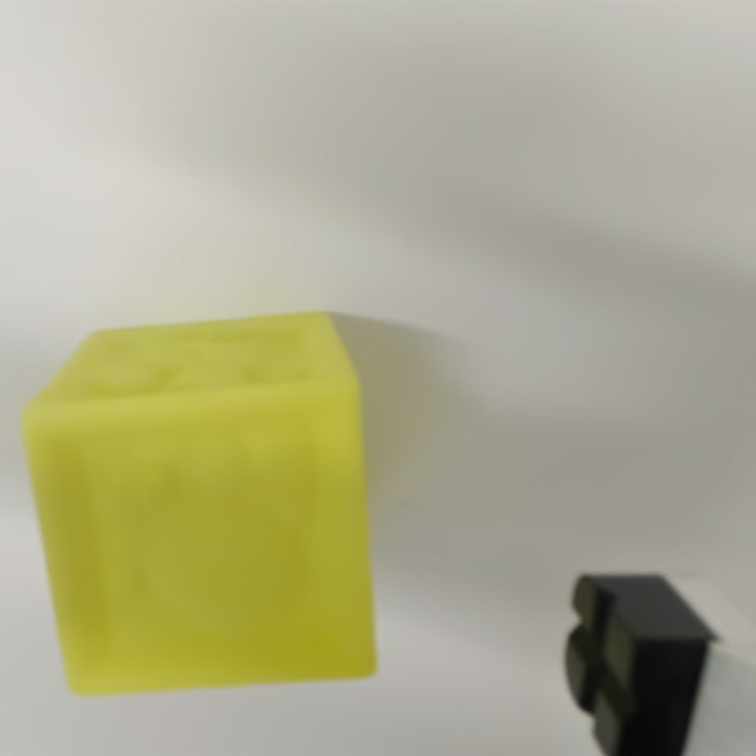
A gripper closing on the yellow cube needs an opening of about 2.0 in.
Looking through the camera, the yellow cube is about 4.9 in away.
